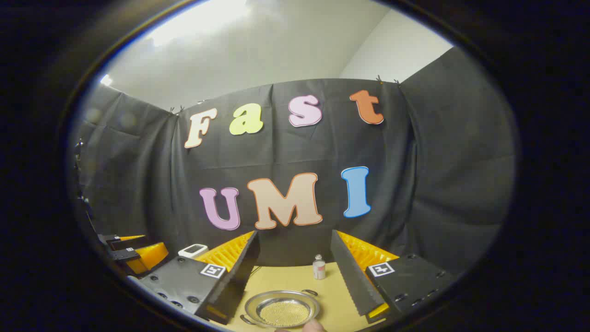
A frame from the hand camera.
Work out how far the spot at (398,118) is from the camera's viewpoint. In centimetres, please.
81.3 centimeters.
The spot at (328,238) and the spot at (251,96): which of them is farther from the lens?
The spot at (251,96).
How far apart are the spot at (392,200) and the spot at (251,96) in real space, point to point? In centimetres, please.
118.2 centimeters.
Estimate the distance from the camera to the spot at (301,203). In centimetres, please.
74.2 centimeters.
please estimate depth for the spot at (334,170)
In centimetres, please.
77.3 centimeters.
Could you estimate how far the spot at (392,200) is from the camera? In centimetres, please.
74.7 centimeters.
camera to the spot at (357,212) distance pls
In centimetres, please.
74.1 centimeters.
